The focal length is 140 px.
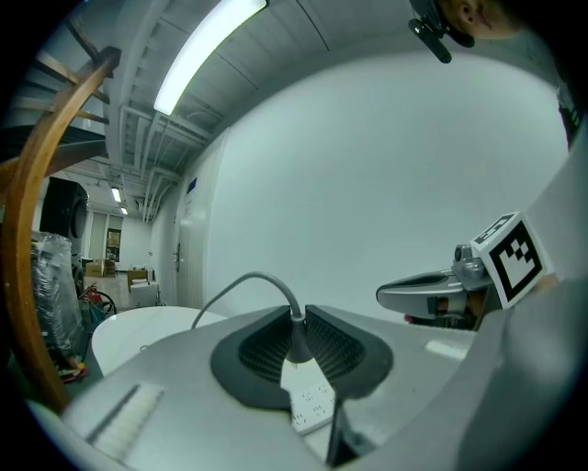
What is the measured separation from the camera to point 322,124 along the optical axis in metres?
0.473

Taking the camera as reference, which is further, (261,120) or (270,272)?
(261,120)

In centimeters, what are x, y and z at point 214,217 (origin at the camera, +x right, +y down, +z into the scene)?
(-52.1, -12.2, 80.7)

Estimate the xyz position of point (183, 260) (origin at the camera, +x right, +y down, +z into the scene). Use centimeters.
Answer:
(-111.1, 23.7, 113.7)

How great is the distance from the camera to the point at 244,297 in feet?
1.903

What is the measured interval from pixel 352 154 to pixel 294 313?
1.590 ft

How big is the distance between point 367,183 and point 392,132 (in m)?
0.208

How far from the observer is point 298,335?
0.097 metres

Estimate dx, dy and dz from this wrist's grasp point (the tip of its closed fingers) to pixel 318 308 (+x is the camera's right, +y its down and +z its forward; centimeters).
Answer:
(0.9, 0.2, -1.1)

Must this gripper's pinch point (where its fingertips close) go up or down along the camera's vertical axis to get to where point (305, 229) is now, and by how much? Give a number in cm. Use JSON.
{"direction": "up", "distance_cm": 7.7}

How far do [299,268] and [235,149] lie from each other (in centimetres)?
87.2

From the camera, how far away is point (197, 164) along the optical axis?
124.0 centimetres

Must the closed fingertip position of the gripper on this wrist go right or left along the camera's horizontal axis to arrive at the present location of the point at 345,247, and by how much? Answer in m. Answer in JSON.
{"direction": "right", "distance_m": 0.133}

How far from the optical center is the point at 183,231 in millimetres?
1200

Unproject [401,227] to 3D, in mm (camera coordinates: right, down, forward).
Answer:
(273, -24, 314)

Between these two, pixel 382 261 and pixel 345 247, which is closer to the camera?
pixel 382 261

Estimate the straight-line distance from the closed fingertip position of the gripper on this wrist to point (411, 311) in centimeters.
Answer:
12.1

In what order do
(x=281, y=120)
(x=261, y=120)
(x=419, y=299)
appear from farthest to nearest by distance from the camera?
(x=261, y=120) → (x=281, y=120) → (x=419, y=299)

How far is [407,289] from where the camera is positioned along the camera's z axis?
0.426 feet

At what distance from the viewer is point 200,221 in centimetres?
94.2

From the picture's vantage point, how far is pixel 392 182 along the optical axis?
333mm

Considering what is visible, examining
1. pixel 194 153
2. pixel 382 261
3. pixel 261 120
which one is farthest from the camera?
pixel 194 153

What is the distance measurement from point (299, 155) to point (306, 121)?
19.2cm

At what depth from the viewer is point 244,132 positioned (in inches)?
30.76

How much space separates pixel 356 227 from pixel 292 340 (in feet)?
1.140

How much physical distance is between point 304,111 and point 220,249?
0.841 metres

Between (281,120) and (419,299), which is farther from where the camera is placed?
(281,120)
